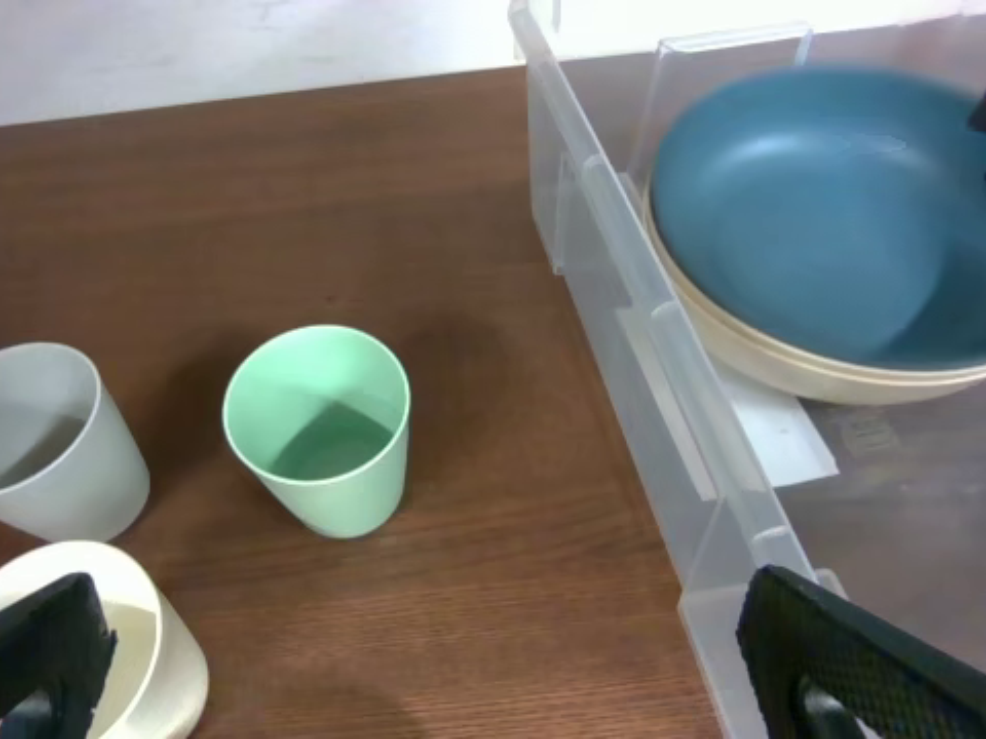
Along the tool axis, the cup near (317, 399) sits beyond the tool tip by 8.5 in.
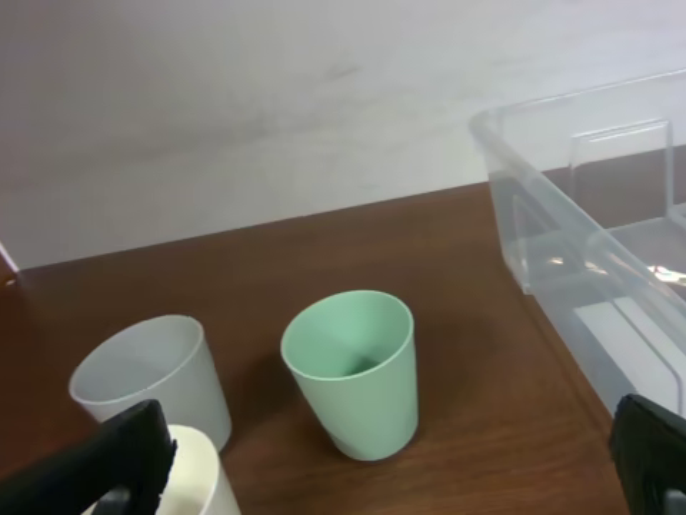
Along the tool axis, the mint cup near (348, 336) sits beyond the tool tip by 7.2 in.
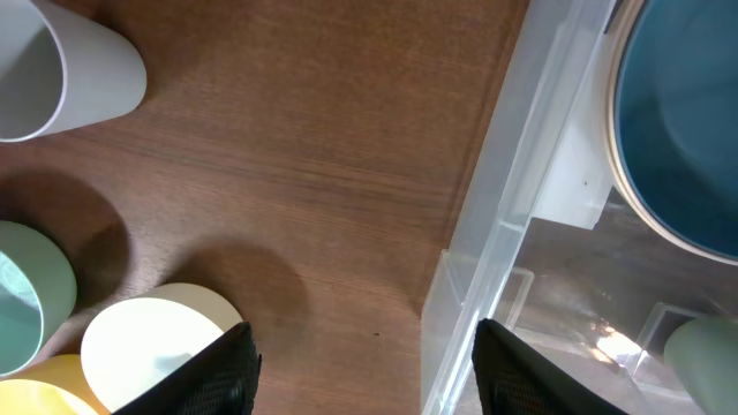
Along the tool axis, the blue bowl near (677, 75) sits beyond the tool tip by 6.8 in.
